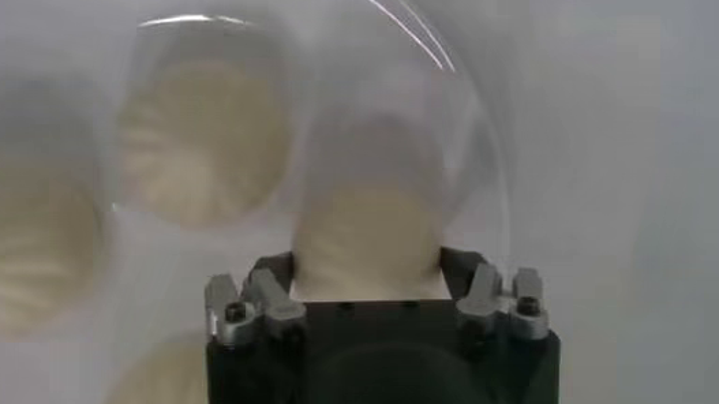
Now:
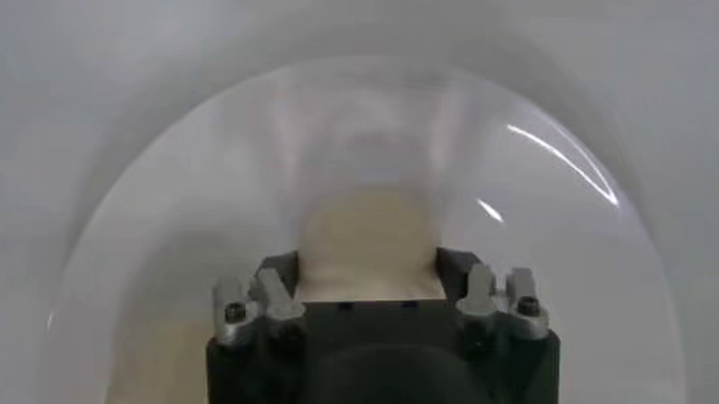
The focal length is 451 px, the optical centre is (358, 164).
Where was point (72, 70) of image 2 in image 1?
out of view
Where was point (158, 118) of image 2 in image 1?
out of view
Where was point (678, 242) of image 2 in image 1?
[544, 167]
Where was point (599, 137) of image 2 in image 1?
[489, 48]
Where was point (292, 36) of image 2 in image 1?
out of view
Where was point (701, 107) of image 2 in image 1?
[597, 37]
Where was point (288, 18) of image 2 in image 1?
out of view
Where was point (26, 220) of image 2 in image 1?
out of view
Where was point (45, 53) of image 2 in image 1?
out of view
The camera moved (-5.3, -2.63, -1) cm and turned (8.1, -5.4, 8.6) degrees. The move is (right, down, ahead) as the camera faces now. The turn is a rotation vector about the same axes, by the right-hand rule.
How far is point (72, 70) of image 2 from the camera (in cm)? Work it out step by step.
Match in image 1: out of view, so can't triangulate
Estimated depth ≈ 25.1 cm
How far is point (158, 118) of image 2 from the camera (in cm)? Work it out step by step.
Match in image 1: out of view, so can't triangulate
Estimated depth ≈ 25.1 cm
